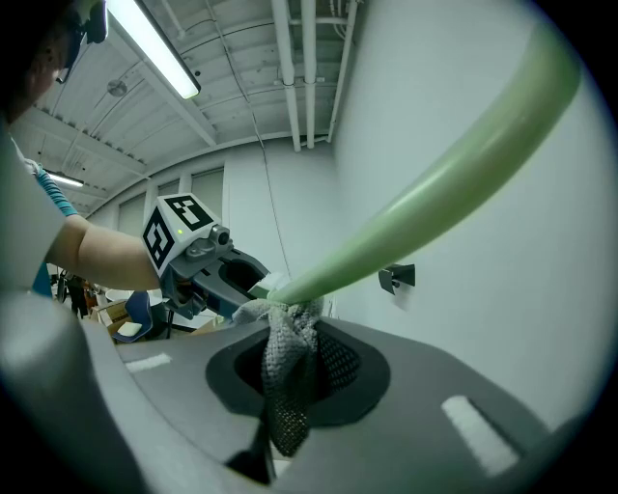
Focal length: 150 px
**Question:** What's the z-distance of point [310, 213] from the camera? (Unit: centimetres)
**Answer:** That's 174.9 centimetres.

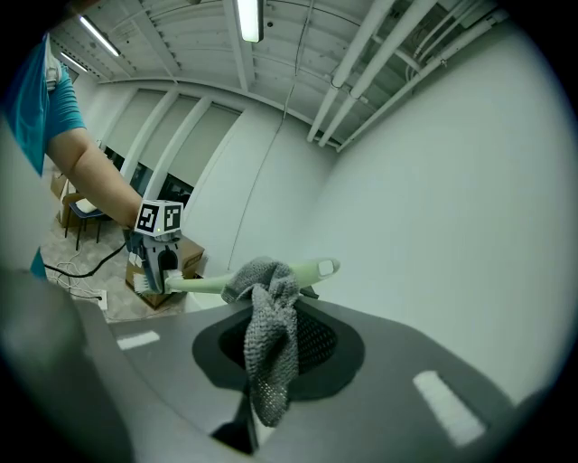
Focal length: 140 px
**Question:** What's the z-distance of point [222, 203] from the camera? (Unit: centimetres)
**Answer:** That's 168.9 centimetres.

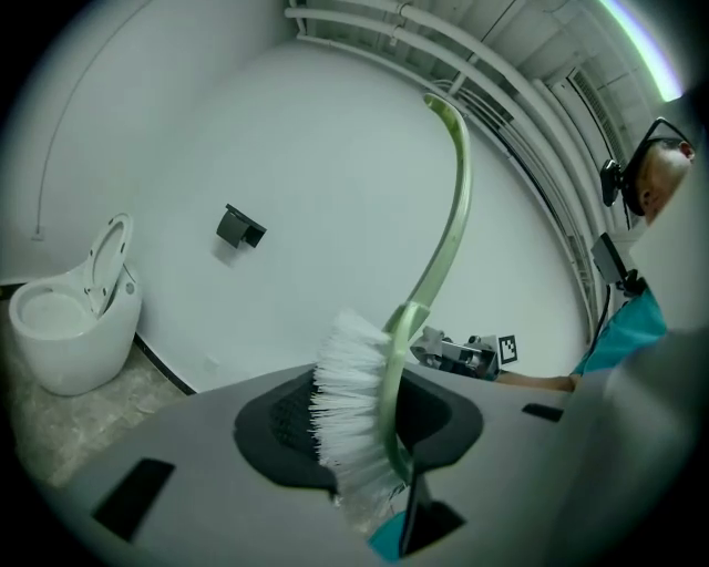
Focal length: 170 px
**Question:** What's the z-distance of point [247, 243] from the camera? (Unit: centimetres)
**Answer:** That's 67.9 centimetres.

